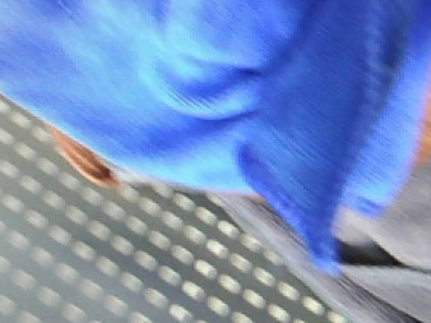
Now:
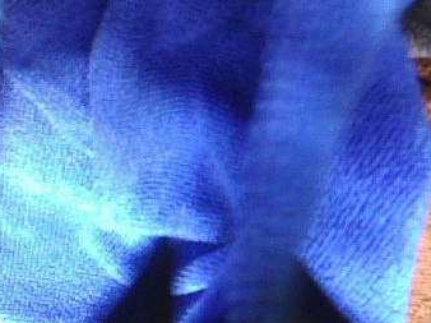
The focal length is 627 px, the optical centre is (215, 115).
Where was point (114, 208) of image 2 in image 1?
[176, 31]
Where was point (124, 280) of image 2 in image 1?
[176, 103]
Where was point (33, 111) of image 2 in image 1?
out of view
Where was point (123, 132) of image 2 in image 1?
out of view
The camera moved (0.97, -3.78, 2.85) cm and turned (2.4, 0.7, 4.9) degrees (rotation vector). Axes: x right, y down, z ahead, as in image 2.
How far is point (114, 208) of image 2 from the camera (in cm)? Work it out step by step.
In image 1: (176, 31)
Lens distortion: small
Without the rotation = (176, 31) rotated by (-2.4, -0.7, -4.9) degrees = (163, 61)
Disparity in y = 61 − 208 = -147 px
Pixels from centre = 61 − 115 = -54 px
Depth = (focal length × move down − pixels from centre × move ahead) ÷ disparity = (627 × (-3.78) − (-54) × 2.85) ÷ (-147) = (-2370.06 − (-153.9)) ÷ (-147) = -2216.16 ÷ (-147) = 15.1 cm
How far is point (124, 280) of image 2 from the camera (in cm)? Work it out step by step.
In image 1: (176, 103)
Lens distortion: small
Without the rotation = (176, 103) rotated by (-2.4, -0.7, -4.9) degrees = (169, 133)
Disparity in y = 133 − 280 = -147 px
Pixels from centre = 133 − 115 = 18 px
Depth = (focal length × move down − pixels from centre × move ahead) ÷ disparity = (627 × (-3.78) − 18 × 2.85) ÷ (-147) = (-2370.06 − 51.3) ÷ (-147) = -2421.36 ÷ (-147) = 16.5 cm
